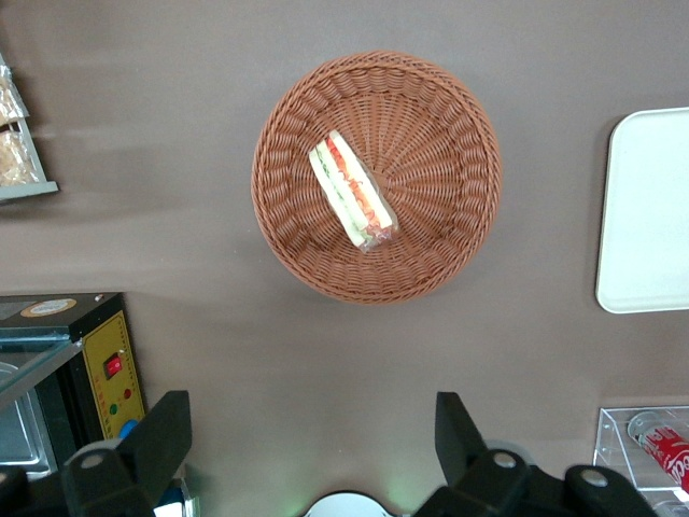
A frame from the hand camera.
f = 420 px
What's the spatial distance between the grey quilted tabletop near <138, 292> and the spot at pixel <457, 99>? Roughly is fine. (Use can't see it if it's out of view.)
can't see it
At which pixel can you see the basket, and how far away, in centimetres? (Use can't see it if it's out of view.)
<452, 141>, 51 centimeters
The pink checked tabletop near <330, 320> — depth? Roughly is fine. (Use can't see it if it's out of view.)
can't see it
